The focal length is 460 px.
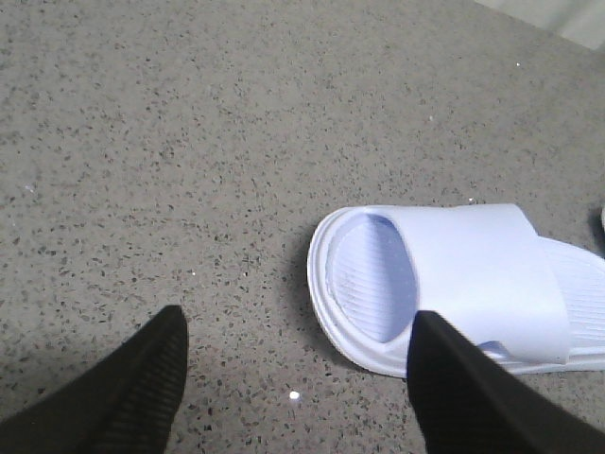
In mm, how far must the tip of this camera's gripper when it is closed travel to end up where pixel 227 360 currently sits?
109

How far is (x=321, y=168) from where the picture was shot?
30.6 cm

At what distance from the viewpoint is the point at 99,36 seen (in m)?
0.293

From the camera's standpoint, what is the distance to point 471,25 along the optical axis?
0.520 meters

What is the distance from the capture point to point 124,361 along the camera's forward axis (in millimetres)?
84

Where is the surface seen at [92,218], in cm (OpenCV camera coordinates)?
(-10.2, 0.5, 22.6)

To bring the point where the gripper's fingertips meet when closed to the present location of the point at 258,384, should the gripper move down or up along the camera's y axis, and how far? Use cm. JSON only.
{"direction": "down", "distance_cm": 4.7}

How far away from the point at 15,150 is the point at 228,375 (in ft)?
0.490

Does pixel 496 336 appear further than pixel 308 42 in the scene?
No

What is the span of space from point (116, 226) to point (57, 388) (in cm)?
7.6

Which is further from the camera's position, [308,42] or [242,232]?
[308,42]

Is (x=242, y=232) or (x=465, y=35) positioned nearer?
(x=242, y=232)

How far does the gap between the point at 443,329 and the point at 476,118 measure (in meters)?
0.354

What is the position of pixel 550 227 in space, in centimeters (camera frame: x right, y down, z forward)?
(19.4, 1.5, 36.9)

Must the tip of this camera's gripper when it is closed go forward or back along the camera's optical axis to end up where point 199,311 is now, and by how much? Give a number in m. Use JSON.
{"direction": "forward", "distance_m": 0.104}

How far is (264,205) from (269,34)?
0.164 metres

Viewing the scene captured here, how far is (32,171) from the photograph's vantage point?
0.227 meters

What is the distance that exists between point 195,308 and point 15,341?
72 mm

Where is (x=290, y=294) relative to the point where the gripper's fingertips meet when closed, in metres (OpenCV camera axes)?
(-0.006, 0.012, 0.129)

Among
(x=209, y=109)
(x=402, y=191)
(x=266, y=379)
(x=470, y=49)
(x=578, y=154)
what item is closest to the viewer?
(x=266, y=379)

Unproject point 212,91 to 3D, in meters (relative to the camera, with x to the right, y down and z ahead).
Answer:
(-0.060, -0.077, 0.306)

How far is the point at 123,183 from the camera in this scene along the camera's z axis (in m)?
0.242

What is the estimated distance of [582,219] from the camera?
392 millimetres

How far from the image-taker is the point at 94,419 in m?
0.067

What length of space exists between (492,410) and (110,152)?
0.748 ft

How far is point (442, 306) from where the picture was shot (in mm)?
222

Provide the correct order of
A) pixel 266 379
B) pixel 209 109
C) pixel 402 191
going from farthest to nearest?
pixel 402 191
pixel 209 109
pixel 266 379
